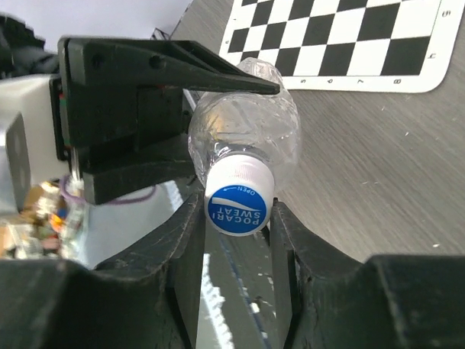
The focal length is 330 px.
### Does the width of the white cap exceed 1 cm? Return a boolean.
true

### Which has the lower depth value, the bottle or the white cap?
the white cap

